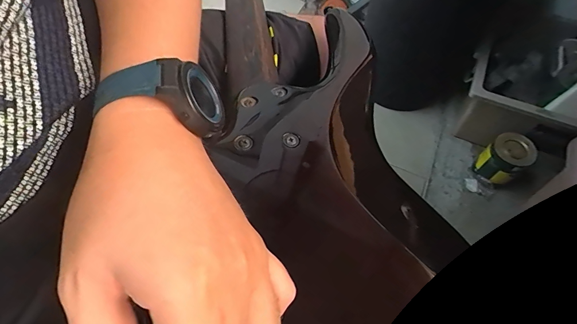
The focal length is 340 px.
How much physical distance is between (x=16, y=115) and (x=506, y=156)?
102.6 centimetres

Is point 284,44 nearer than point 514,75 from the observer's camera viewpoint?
Yes

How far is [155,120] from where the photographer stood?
0.188 metres

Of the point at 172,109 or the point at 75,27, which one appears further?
the point at 75,27

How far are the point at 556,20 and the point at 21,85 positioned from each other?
49.01 inches

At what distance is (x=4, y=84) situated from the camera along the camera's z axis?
0.196 meters

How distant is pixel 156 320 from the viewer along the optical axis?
0.461 ft

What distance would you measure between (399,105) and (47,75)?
1.206 meters

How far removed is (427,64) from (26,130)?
106.8 cm

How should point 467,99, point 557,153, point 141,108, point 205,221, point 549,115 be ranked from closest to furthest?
point 205,221
point 141,108
point 549,115
point 557,153
point 467,99

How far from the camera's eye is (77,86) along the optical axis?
22.5 centimetres

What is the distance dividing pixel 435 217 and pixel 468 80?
0.883 m

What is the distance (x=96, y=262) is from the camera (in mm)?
145

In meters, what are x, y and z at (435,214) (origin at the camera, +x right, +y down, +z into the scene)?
(0.126, 0.045, 0.294)

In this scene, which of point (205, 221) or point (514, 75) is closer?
point (205, 221)

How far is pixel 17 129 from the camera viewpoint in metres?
0.196

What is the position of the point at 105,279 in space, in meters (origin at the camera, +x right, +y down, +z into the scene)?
(-0.078, 0.050, 0.146)

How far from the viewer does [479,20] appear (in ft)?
2.581

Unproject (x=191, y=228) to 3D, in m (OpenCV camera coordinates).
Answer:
(-0.043, 0.029, 0.152)

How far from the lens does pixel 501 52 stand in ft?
3.761

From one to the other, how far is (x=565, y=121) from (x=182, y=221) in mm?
1047

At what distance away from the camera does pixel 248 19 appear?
42.8 centimetres

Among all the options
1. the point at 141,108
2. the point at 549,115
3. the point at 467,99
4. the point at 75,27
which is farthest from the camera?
the point at 467,99
